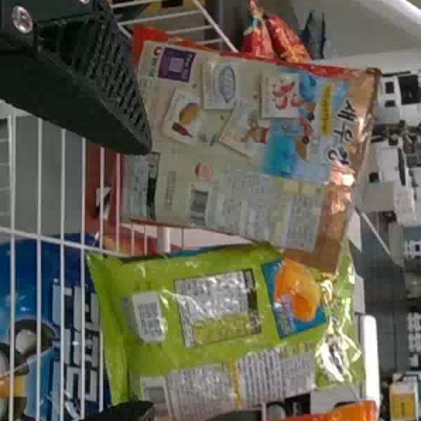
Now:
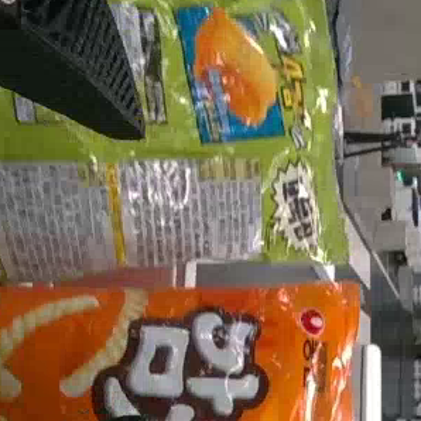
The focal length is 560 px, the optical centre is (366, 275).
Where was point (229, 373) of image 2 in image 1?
out of view
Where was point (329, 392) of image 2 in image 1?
out of view
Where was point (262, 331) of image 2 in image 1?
out of view
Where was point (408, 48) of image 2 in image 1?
[389, 44]
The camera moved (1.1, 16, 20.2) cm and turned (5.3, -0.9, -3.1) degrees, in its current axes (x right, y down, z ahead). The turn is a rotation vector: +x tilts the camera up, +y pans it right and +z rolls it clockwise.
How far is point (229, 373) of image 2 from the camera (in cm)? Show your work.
Match in image 1: out of view, so can't triangulate
Depth ≈ 24.0 cm
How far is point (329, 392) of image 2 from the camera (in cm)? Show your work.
Match in image 1: out of view, so can't triangulate
Depth ≈ 26.7 cm
